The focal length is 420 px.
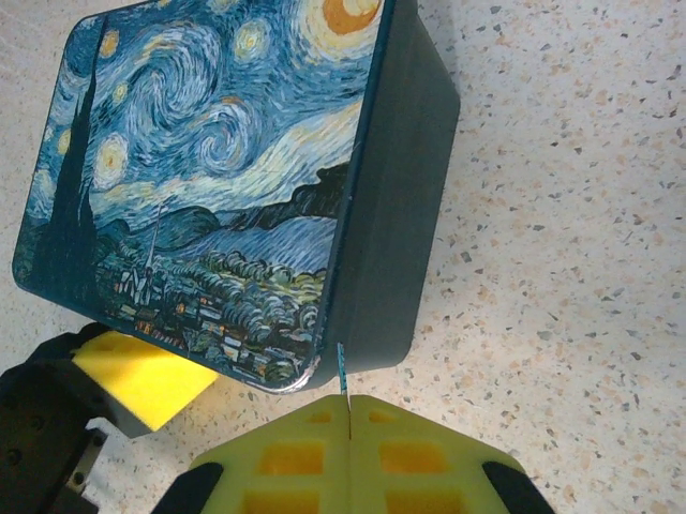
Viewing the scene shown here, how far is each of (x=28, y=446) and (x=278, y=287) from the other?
0.145 metres

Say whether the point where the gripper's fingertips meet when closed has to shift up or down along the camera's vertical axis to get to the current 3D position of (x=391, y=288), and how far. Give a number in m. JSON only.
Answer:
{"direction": "up", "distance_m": 0.025}

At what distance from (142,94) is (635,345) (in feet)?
0.647

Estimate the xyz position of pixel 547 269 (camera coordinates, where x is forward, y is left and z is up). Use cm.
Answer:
(15.1, -7.3, -0.3)

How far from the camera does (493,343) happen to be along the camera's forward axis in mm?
156

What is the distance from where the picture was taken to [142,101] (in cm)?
16.0

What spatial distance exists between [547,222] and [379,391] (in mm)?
94

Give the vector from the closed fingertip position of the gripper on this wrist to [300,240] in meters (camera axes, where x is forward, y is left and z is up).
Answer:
(0.021, 0.013, 0.040)

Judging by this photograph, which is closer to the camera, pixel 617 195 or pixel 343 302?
pixel 343 302

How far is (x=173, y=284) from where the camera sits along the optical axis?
5.40 inches

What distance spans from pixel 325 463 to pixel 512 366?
0.355 feet

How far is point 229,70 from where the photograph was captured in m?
0.138

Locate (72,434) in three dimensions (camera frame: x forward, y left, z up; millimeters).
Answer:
(192, 126, -80)

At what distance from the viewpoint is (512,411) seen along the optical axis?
0.150m

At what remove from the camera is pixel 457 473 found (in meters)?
0.061

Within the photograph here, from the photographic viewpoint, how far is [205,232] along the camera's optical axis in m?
0.133

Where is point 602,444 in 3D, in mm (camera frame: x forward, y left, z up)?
(135, -84, -60)

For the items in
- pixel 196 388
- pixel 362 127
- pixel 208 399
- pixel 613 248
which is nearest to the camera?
pixel 362 127

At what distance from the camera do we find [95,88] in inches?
7.02

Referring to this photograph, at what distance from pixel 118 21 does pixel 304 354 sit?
166 mm

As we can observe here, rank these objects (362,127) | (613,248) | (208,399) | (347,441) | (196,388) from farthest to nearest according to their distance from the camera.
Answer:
(208,399)
(196,388)
(613,248)
(362,127)
(347,441)

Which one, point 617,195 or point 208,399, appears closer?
point 617,195

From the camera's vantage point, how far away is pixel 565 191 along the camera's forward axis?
152 millimetres

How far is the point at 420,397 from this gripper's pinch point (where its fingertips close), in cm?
8.1

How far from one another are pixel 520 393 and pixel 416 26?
0.416 ft

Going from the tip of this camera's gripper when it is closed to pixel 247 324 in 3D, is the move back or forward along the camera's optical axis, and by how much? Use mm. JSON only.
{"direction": "forward", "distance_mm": 26}

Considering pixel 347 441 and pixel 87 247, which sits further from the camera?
pixel 87 247
